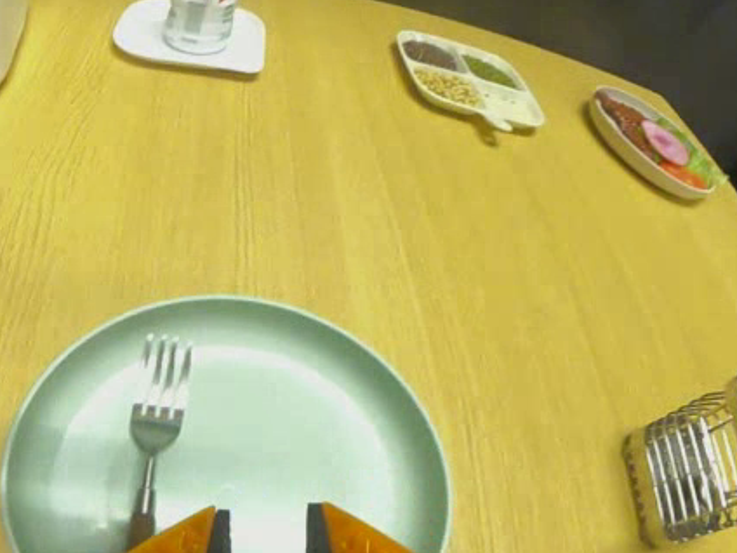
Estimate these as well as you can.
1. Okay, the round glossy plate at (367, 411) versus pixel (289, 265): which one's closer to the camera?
It looks like the round glossy plate at (367, 411) is nearer.
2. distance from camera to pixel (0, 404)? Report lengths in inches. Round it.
Maybe 8 in.
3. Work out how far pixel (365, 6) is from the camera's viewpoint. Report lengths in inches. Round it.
Estimated at 27 in.
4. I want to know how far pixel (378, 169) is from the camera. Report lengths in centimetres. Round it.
Depth: 43 cm.
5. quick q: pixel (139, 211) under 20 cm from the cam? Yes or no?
no
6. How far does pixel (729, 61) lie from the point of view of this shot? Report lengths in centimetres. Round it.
I'd estimate 89 cm.
